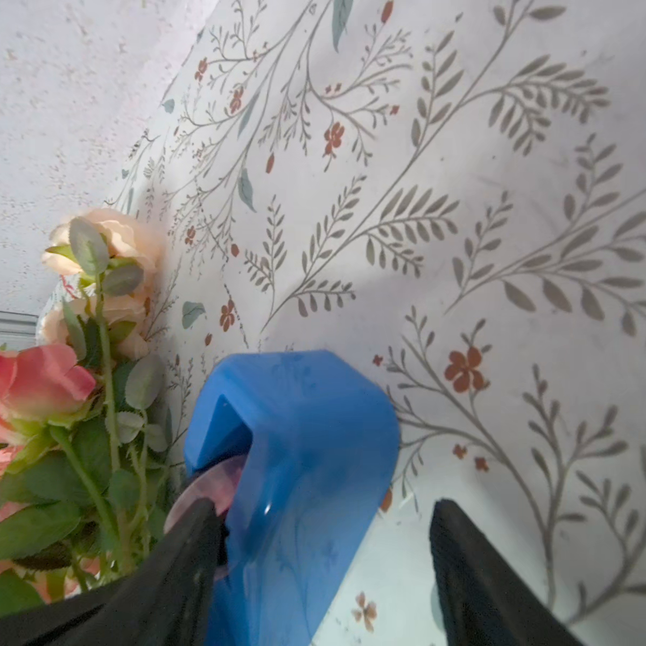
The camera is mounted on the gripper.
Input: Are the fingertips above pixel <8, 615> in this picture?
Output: Yes.
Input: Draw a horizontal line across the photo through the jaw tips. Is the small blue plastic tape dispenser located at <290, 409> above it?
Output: Yes.
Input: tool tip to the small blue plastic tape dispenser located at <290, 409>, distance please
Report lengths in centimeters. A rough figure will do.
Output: The small blue plastic tape dispenser located at <290, 409> is 3 centimeters away.
